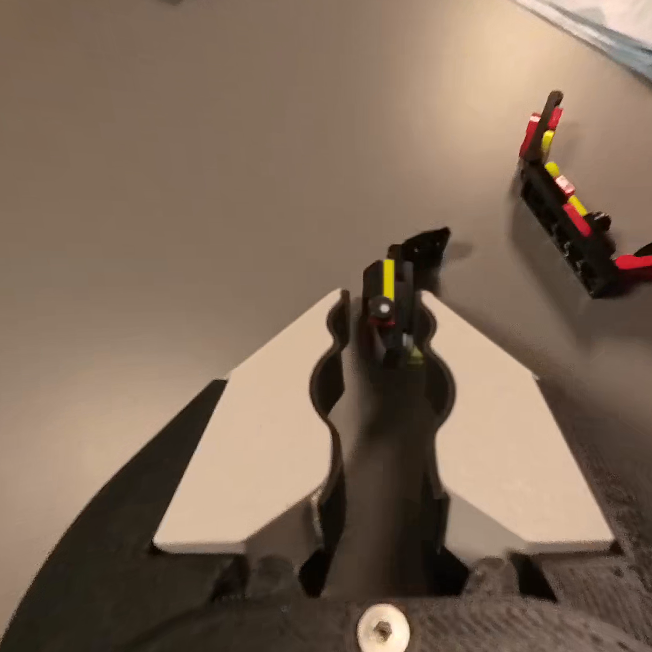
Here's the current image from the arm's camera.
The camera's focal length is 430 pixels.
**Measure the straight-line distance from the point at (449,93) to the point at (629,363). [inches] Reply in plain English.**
As the crow flies, the point at (449,93) to the point at (629,363) is 5.0 in.

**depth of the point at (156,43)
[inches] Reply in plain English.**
The estimated depth of the point at (156,43) from the camera is 8.4 in.

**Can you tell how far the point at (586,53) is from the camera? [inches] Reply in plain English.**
The distance from the camera to the point at (586,53) is 6.7 in.

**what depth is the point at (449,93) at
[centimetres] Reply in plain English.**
The camera sees the point at (449,93) at a depth of 17.7 cm.

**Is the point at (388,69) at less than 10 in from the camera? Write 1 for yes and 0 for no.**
1

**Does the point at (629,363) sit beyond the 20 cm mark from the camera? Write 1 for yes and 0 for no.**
0

